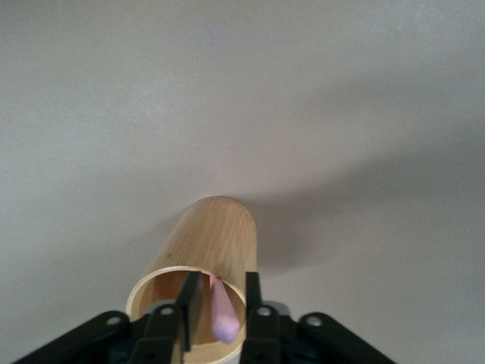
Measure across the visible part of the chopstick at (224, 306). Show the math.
Actual size ≈ 3.1 cm
Edge pixels: (224, 287), (225, 342)
Size in pixels = √((225 - 224)² + (342 - 287)²) = 55 px
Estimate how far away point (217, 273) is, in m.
0.176
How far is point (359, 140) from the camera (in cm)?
27.3
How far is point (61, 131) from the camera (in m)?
0.287
